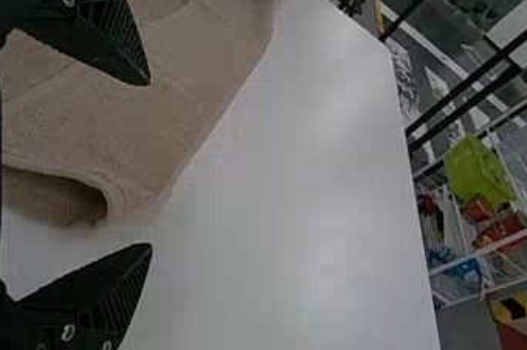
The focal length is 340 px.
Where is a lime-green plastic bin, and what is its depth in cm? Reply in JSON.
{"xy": [476, 174], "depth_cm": 161.9}
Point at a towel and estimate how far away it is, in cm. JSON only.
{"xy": [104, 137], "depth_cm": 30.1}
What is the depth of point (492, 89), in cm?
218.8
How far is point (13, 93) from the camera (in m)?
0.28
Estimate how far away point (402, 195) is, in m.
0.54
